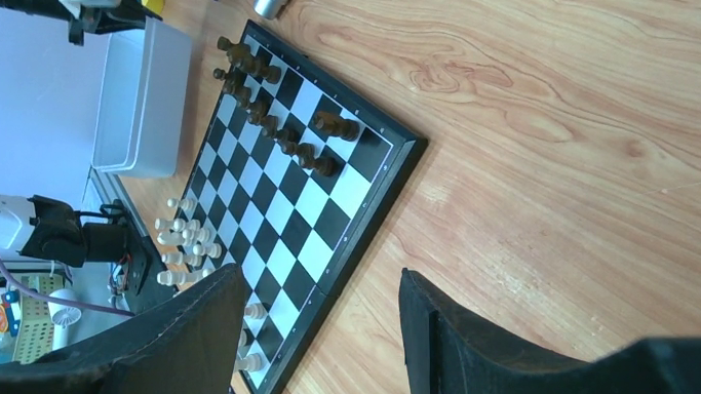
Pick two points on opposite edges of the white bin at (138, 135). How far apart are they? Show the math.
True size ≈ 19.0 cm
Edges: (132, 175), (152, 19)
Apparent size = √((152 − 132)² + (175 − 19)²) = 157 px
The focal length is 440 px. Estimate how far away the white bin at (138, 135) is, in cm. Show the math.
Distance = focal length × true size ÷ apparent size = 440 × 19.0 ÷ 157 = 53.2 cm
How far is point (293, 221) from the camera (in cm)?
38.5
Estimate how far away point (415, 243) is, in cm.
31.1
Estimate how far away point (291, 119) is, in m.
0.398
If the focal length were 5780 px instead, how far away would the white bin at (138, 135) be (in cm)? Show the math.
Distance = focal length × true size ÷ apparent size = 5780 × 19.0 ÷ 157 = 699.5 cm
